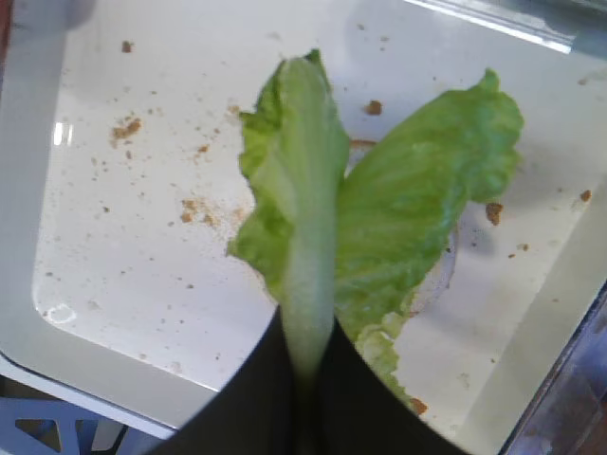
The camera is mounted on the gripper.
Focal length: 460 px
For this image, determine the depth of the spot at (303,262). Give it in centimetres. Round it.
9 centimetres
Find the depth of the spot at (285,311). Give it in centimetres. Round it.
9 centimetres
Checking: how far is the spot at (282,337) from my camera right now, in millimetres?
96 millimetres
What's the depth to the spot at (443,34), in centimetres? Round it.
18 centimetres
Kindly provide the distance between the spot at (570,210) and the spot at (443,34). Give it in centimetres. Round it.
9 centimetres
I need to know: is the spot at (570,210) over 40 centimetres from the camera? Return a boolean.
false
